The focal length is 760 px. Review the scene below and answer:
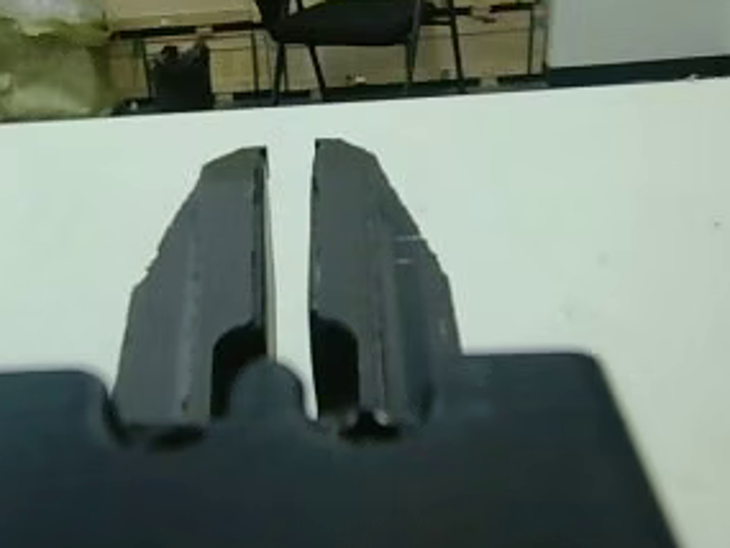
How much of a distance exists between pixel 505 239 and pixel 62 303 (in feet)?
0.732

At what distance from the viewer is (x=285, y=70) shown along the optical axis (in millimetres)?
2745

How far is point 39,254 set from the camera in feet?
1.314

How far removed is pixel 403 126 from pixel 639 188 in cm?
17.5

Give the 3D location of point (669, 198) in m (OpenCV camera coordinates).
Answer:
(0.165, -0.042, 0.429)

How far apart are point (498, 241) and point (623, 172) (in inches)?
4.51

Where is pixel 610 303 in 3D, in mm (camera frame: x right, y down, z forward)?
(106, 12, 346)

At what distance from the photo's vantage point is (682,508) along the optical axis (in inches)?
9.79

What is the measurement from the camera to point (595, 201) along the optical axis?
1.410ft

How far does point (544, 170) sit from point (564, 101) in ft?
0.425

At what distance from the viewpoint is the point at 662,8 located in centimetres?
275.5

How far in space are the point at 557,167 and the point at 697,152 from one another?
0.287ft

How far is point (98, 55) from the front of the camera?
8.718 ft

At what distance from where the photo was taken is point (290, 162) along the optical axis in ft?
1.635

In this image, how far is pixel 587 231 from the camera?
40.3 cm

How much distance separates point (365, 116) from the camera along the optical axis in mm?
569

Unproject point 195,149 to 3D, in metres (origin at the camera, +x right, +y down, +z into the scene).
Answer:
(-0.121, -0.089, 0.530)
